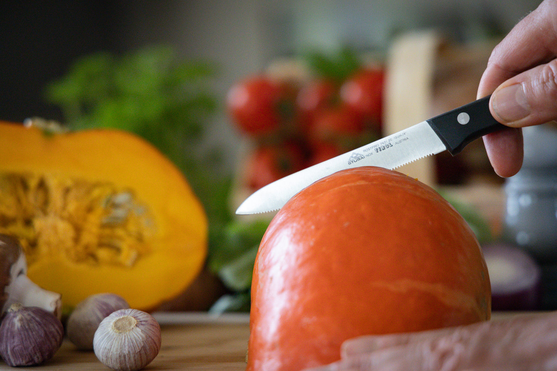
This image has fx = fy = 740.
1. Depth check: which is nearer the camera, the kitchen knife at (385, 151) or the red onion half?
The kitchen knife.
2. Could you estimate how far the black knife handle is from the camera?
0.396 m.
3. teleop here, will the black knife handle fit between the pads at 0.04 m open? Reply YES or NO.
YES.
